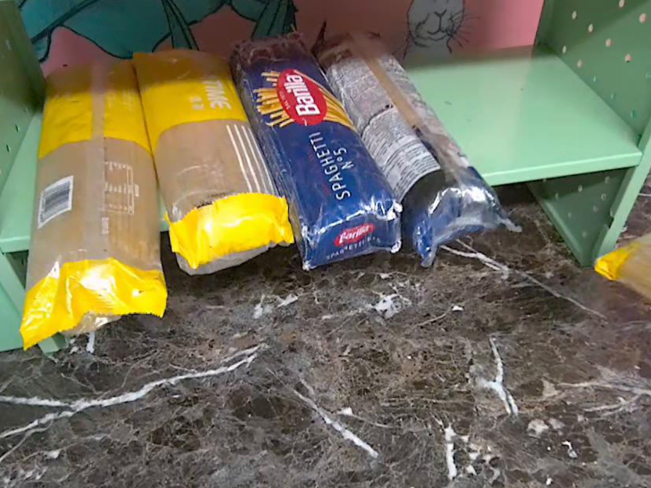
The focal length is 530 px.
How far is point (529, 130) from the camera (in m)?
0.44
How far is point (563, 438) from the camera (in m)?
0.39
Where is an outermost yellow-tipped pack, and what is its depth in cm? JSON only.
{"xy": [94, 251], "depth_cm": 30.4}
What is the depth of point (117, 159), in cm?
37.3
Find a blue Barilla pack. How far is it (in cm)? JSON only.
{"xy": [345, 204], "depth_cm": 31.8}
